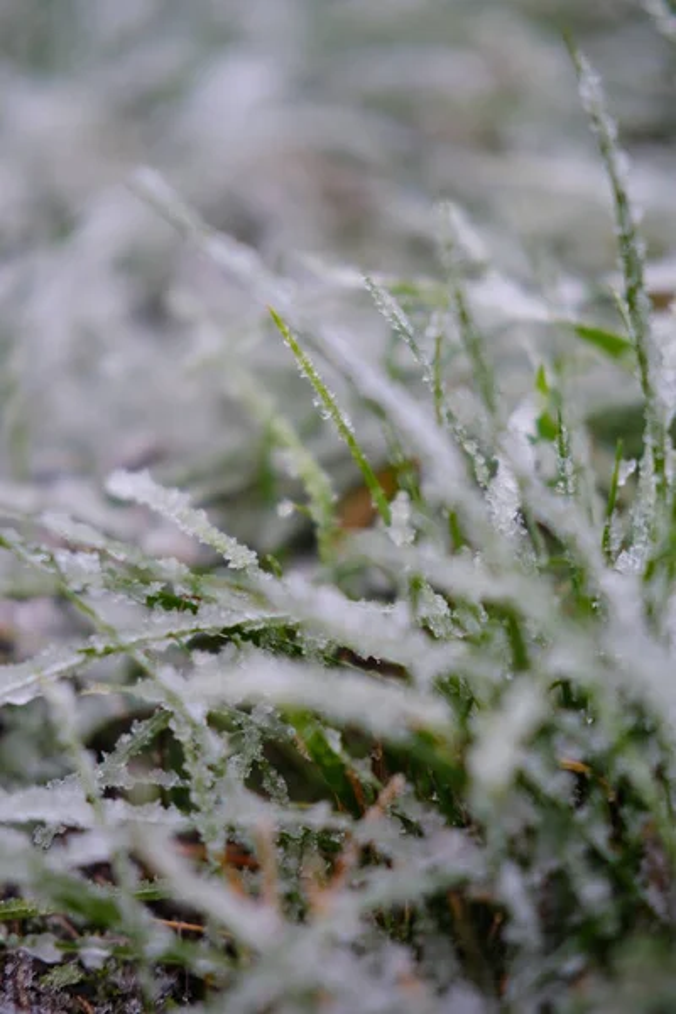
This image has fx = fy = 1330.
Query: Depth estimate for the blade of grass bending at x=627, y=257, please. [centimeters] Return JSON.
Result: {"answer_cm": 15.7}
